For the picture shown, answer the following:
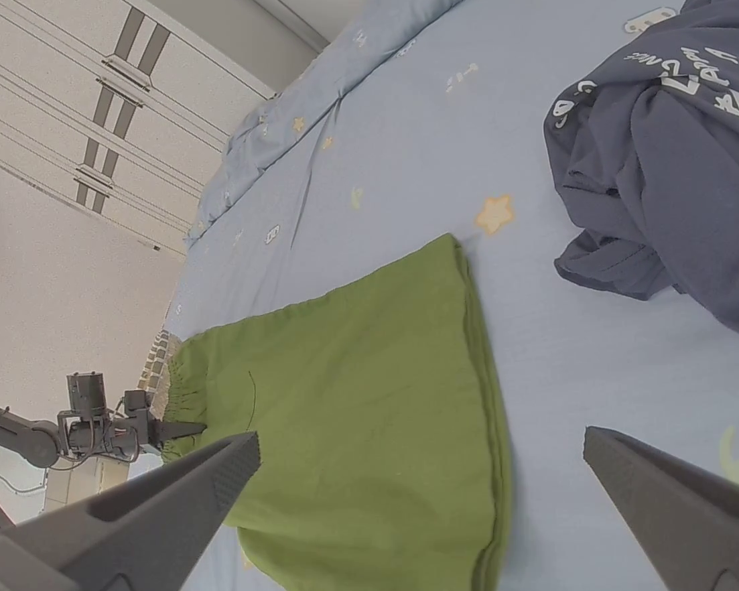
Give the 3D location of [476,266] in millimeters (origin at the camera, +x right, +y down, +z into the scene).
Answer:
(76, -21, 242)

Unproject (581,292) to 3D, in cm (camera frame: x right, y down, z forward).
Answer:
(12.1, 0.0, 17.8)

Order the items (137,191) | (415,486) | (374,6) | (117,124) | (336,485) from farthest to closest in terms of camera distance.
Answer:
1. (137,191)
2. (117,124)
3. (374,6)
4. (336,485)
5. (415,486)

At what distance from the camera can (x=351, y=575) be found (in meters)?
0.20

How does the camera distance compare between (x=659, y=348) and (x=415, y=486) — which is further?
(x=415, y=486)

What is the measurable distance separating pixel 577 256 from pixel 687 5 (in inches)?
10.20

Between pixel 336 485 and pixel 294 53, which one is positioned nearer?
pixel 336 485

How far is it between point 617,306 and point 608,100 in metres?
0.13

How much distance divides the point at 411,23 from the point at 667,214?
0.60 meters

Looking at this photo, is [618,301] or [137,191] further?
[137,191]

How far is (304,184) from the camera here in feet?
1.88

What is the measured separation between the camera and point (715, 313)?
0.329 feet

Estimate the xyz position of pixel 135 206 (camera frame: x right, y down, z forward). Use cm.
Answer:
(-141.4, -50.6, 185.8)

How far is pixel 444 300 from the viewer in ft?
0.80

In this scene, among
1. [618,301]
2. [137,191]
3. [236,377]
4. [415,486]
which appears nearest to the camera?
[618,301]

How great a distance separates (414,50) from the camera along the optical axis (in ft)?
1.64

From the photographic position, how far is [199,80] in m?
1.15

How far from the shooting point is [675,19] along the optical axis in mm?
150

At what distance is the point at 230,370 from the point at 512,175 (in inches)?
15.92

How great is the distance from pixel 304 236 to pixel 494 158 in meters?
0.30

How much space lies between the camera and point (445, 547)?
172 millimetres

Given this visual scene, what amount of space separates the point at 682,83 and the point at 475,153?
182 mm

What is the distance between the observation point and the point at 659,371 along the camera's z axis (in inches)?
5.22
